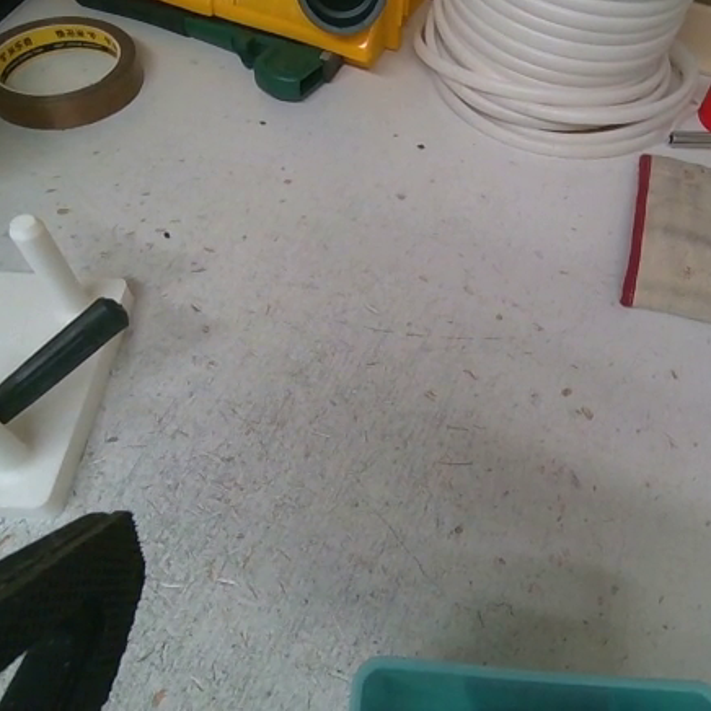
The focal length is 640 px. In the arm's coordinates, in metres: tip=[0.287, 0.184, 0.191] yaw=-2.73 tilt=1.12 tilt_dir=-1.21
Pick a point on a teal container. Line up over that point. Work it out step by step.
Teal container: pixel (388, 685)
Where the gripper would land: (395, 656)
Gap right in the picture ≈ -0.001 m
Gap up in the picture ≈ -0.005 m
Picture right, in the arm's axes = (cos(yaw), sin(yaw)) = (cos(-2.73), sin(-2.73)) = (-0.916, -0.400)
Picture up, in the arm's axes = (-sin(yaw), cos(yaw)) = (0.400, -0.916)
Move = gap right × picture right + gap up × picture up = -0.001 × (-0.916, -0.400) + (-0.005) × (0.400, -0.916) = (-0.001, 0.005) m
Target = tip + move = (0.287, 0.184) + (-0.001, 0.005) = (0.286, 0.189) m
Distance to move = √((-0.001)² + 0.005²) = 0.005 m
Lined up before moving (within 0.02 m)? 0.005 < 0.02, so yes
